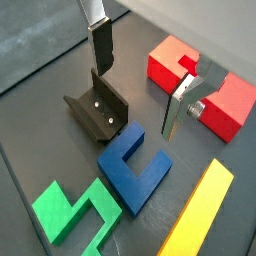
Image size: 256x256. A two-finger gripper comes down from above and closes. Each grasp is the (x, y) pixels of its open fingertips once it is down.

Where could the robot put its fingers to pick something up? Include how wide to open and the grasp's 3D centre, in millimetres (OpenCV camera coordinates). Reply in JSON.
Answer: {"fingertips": [[111, 136], [134, 169]], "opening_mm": 73, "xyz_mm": [-5, 37, 317]}

